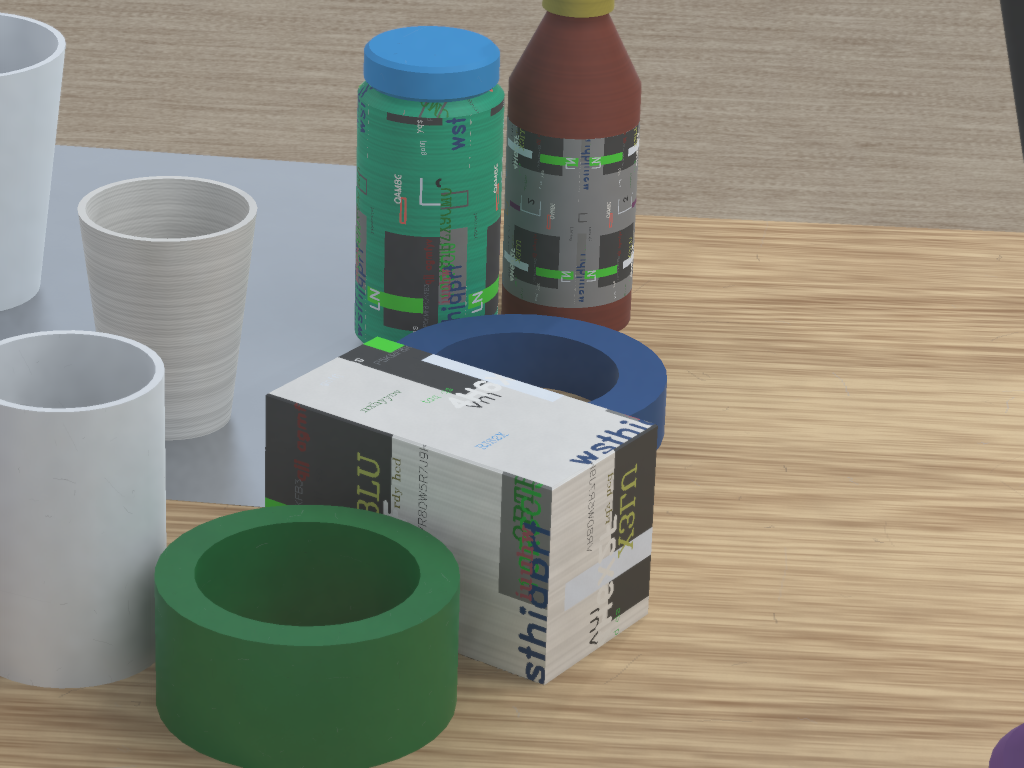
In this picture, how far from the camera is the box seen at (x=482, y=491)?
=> About 1.18 metres.
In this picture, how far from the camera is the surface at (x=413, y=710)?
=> About 1.15 metres.
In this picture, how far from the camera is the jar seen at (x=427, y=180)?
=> About 1.40 metres.
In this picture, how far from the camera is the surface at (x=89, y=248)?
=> About 1.34 metres.
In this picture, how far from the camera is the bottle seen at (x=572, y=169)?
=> About 1.44 metres.
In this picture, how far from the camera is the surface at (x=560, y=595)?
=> About 1.19 metres.
